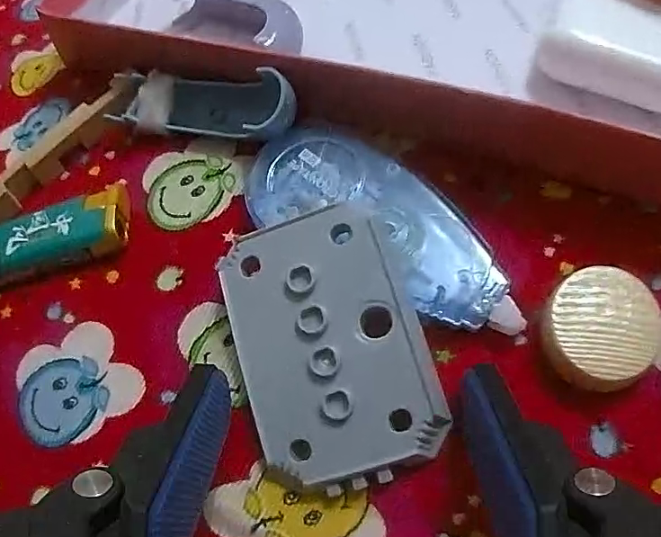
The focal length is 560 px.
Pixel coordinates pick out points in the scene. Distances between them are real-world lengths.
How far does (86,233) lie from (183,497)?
0.096 m

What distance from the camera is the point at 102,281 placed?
0.158m

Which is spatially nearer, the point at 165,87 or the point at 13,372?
the point at 13,372

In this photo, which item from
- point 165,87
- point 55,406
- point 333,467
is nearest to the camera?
point 333,467

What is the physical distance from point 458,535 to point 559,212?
0.091 metres

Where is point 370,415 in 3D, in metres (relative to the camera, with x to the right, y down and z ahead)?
(0.009, 0.032, 0.119)

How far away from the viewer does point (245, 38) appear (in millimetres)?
198

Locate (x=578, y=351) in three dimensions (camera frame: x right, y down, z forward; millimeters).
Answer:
(57, 20, 118)

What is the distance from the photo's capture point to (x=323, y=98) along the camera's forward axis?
158mm

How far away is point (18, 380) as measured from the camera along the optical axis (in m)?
0.144

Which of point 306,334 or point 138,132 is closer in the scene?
point 306,334

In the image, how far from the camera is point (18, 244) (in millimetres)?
158

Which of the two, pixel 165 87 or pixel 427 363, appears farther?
pixel 165 87

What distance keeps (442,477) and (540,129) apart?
3.53 inches

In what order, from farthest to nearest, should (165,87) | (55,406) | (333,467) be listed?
1. (165,87)
2. (55,406)
3. (333,467)

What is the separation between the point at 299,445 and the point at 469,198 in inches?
3.24

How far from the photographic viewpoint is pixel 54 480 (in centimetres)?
12.8

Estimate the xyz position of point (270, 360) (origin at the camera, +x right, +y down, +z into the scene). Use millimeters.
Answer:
(-14, 21, 127)

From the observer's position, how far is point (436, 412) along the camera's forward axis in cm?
11.6

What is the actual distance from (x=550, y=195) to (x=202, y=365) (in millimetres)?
106

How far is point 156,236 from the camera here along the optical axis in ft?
0.533

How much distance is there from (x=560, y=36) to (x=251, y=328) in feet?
0.427

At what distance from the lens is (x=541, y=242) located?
144mm
